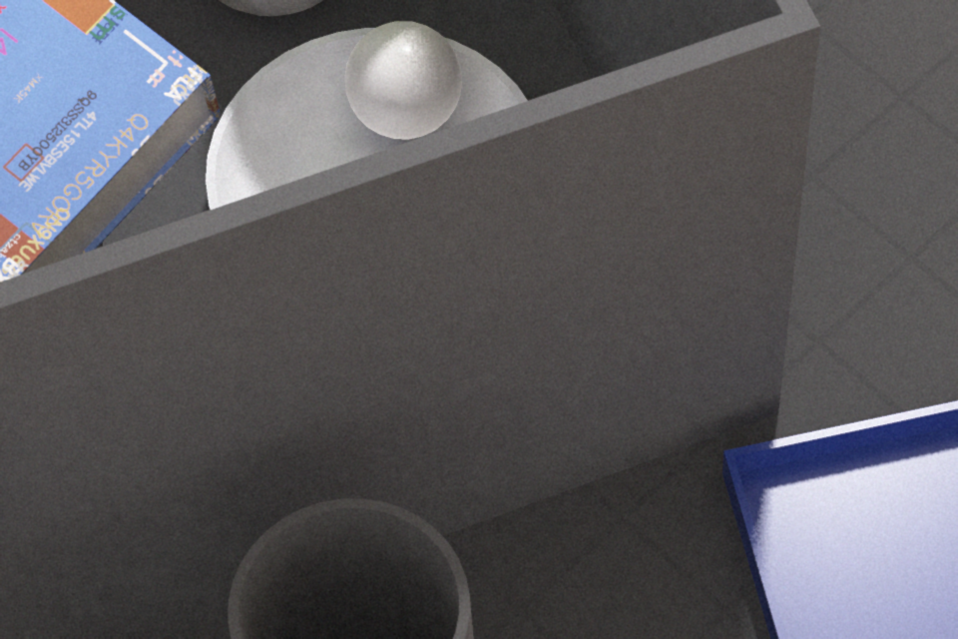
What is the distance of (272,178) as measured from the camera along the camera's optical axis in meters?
1.052

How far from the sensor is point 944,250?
104.0 centimetres

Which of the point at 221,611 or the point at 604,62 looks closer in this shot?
the point at 221,611

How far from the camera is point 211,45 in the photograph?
1088 mm

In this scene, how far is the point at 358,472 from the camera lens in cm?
93.5

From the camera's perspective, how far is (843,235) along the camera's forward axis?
3.427 ft

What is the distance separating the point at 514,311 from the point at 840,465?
16.1 centimetres

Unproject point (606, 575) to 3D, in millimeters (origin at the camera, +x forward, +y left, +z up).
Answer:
(985, -41, -82)

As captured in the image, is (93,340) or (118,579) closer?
(93,340)

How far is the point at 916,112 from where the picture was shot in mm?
1068

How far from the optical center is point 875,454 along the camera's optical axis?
3.279ft

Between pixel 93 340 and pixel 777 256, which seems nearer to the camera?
pixel 93 340

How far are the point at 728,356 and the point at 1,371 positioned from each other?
0.834 feet

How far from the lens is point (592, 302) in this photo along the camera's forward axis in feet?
2.955

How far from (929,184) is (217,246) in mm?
338

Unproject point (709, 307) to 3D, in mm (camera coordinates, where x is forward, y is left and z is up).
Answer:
(931, -69, 4)

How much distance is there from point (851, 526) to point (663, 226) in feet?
0.517
